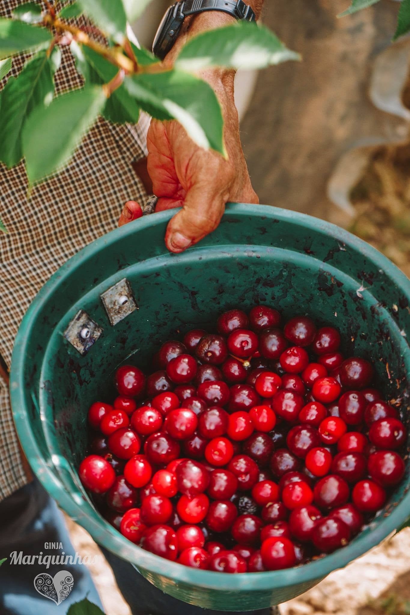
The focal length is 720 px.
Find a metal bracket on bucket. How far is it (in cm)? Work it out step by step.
Position in the image: (82, 332)
Endpoints: (81, 353), (83, 310)
Size in the image = √((83 - 81)² + (353 - 310)²) = 43 px
Physical size ≈ 2.8 cm
Distance from the camera = focal length × physical size / size in the image = 720 × 2.8 / 43 = 46.9 cm
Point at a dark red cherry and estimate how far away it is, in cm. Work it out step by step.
Position in the image: (386, 467)
Endpoints: (370, 455), (401, 479)
Size in the image = √((401 - 370)² + (479 - 455)²) = 39 px
Physical size ≈ 2.2 cm
Distance from the camera = focal length × physical size / size in the image = 720 × 2.2 / 39 = 40.6 cm
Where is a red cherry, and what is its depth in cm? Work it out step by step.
Position in the image: (160, 542)
Endpoints: (145, 531), (177, 552)
Size in the image = √((177 - 145)² + (552 - 531)²) = 38 px
Physical size ≈ 2.2 cm
Distance from the camera = focal length × physical size / size in the image = 720 × 2.2 / 38 = 41.7 cm
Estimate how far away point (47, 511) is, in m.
0.612
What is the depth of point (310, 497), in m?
0.426
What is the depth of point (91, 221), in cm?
65.4
